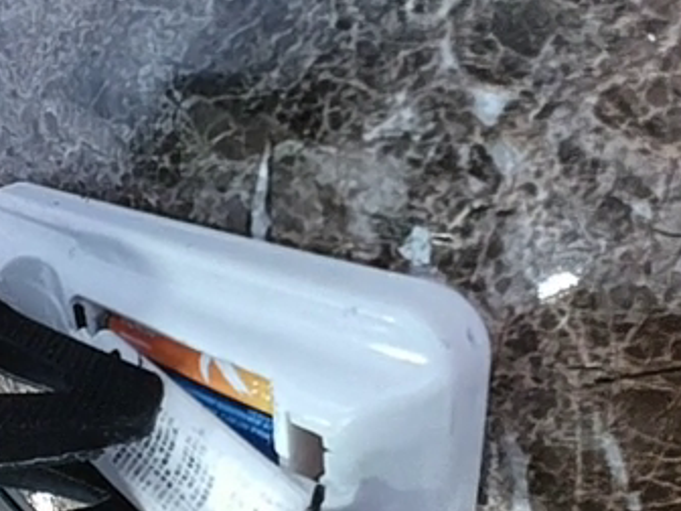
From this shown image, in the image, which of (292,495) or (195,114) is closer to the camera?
(292,495)

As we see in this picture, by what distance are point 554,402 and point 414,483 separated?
23mm

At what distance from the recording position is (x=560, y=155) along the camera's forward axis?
0.281ft

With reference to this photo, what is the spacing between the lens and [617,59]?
77 millimetres

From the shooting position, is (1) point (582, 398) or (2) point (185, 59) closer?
(1) point (582, 398)

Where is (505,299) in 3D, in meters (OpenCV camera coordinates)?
(0.024, 0.006, 0.097)

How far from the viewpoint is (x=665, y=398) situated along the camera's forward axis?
87 millimetres

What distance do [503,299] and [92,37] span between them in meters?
0.099

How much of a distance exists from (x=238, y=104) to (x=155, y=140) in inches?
0.99

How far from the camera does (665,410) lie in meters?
0.087

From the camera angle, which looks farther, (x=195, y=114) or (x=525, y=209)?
(x=195, y=114)

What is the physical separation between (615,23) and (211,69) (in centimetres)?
7.0

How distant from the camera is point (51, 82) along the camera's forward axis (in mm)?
148

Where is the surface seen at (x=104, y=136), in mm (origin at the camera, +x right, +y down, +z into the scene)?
(-51, -25, 142)

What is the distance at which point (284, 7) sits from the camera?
104 mm

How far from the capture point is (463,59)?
8.9 centimetres

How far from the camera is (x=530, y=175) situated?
8.9 cm

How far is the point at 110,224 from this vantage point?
12.5cm

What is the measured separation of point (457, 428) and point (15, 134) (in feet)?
0.449

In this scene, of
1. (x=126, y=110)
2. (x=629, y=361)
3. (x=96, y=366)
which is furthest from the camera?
(x=126, y=110)

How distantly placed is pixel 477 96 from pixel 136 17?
0.236 ft

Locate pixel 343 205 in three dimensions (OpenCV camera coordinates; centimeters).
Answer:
(0.0, -0.8, 10.9)

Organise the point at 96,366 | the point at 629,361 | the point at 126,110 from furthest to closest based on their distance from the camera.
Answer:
the point at 126,110, the point at 96,366, the point at 629,361
